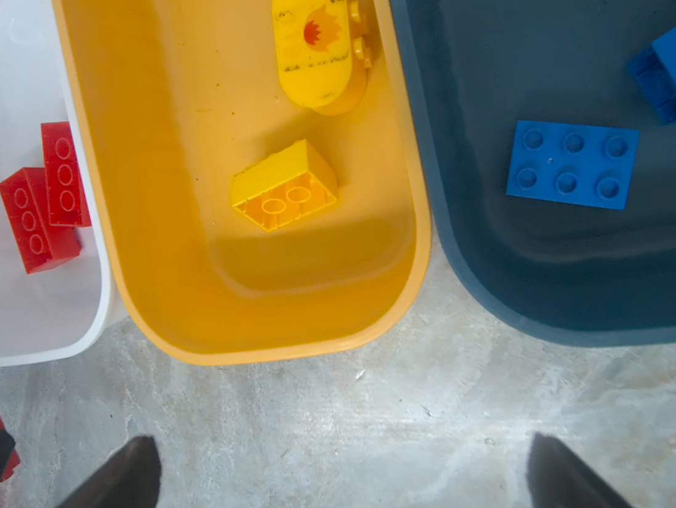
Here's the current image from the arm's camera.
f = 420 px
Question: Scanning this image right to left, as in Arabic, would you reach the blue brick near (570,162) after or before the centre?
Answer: before

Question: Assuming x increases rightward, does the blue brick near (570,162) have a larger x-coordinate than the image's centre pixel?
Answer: yes

